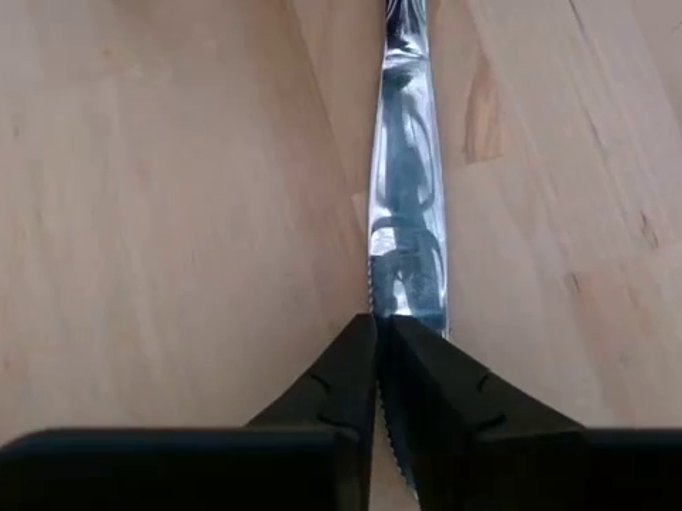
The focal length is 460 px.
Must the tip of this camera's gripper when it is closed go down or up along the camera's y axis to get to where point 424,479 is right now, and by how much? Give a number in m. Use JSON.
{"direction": "down", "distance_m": 0.019}

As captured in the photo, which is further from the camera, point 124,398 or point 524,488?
point 124,398

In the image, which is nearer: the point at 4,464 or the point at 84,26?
the point at 4,464

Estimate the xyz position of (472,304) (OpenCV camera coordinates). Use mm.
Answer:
(26, 10, 90)

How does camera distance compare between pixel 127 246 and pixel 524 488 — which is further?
pixel 127 246

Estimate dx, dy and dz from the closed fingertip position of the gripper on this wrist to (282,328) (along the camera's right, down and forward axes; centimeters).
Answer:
(-2.2, -0.7, -2.4)

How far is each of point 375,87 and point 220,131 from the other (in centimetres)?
3.1

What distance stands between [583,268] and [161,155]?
8.4 centimetres

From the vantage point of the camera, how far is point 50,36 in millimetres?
86

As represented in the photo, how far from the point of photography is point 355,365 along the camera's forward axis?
76mm

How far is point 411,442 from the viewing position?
0.283ft

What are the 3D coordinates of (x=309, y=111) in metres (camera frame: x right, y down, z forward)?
(-0.006, -0.028, 0.088)

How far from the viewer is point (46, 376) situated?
0.081 meters

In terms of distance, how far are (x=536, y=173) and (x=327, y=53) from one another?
1.88 inches

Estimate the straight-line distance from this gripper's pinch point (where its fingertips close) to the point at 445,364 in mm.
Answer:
33

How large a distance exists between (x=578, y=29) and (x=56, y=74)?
103 mm

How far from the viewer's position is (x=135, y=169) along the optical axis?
0.084 m

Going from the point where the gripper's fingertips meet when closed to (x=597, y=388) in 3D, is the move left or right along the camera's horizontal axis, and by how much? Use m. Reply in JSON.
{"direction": "right", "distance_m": 0.040}

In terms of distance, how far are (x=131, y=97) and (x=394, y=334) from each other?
6.7cm

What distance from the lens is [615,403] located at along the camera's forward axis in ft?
0.295

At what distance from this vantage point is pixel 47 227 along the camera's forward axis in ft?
0.272

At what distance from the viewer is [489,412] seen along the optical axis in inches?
2.43

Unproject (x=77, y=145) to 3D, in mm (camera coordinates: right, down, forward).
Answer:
(-48, -20, 84)

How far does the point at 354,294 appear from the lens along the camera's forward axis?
0.292 ft

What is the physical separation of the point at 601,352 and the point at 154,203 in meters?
0.091
